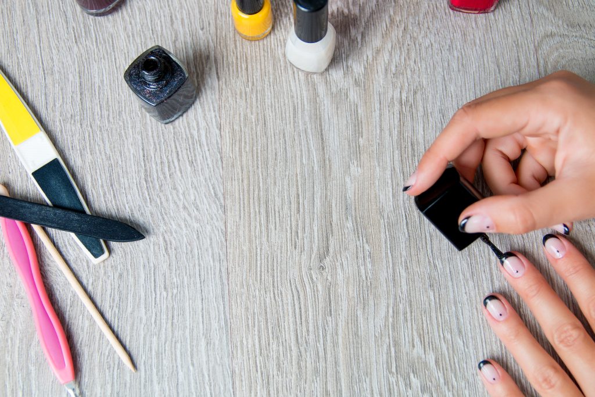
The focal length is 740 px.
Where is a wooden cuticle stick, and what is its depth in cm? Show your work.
Location: (84, 297)
Edges: (33, 224), (134, 371)
Size in pixels = √((134 − 33)² + (371 − 224)²) = 178 px
Actual size ≈ 9.4 cm
Depth = focal length × actual size / size in pixels = 740 × 9.4 / 178 = 39.1 cm
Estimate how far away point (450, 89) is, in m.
0.412
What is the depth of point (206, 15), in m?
0.416
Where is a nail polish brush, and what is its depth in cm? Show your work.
Location: (451, 207)
Edges: (436, 181), (500, 260)
Size in pixels = √((500 − 436)² + (260 − 181)²) = 102 px
Actual size ≈ 5.2 cm
Depth = focal length × actual size / size in pixels = 740 × 5.2 / 102 = 37.7 cm
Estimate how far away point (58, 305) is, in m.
0.396
